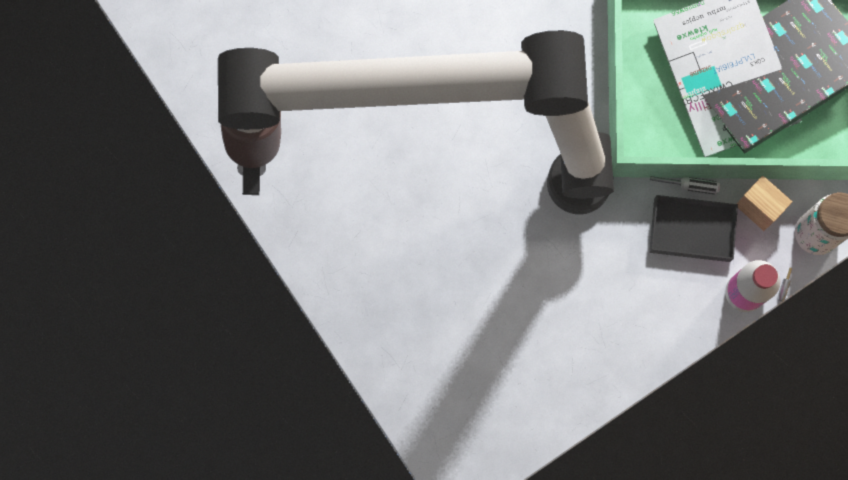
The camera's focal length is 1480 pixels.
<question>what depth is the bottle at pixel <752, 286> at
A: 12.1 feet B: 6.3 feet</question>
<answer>B</answer>
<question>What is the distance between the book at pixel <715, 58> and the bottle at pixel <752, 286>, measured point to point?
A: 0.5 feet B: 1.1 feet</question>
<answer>B</answer>
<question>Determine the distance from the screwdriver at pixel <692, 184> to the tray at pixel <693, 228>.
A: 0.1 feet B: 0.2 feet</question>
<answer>B</answer>
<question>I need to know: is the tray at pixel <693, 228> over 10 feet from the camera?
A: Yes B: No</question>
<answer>B</answer>
